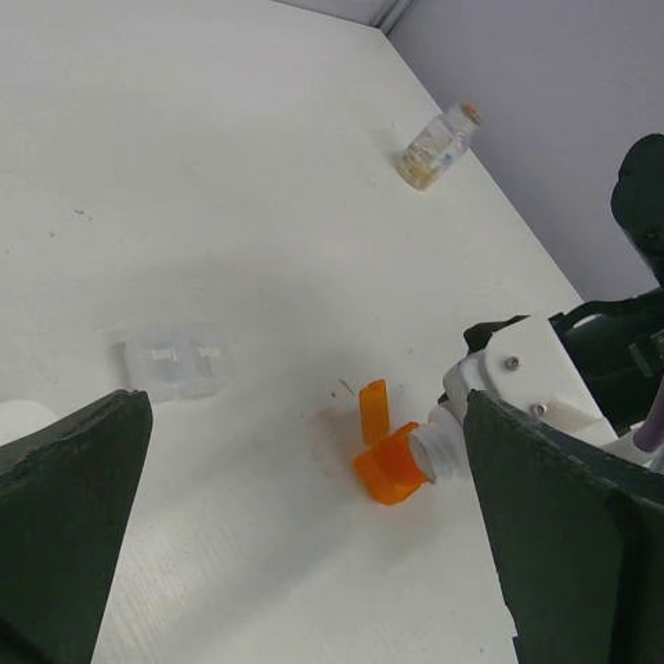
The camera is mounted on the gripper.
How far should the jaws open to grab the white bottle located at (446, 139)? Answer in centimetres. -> About 4.7 centimeters
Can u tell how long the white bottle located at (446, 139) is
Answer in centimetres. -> About 10.3 centimeters
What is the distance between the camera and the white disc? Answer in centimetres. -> About 26.4 centimeters
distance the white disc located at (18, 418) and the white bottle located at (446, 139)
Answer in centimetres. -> About 50.0 centimeters
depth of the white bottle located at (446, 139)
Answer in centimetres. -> About 58.0 centimeters
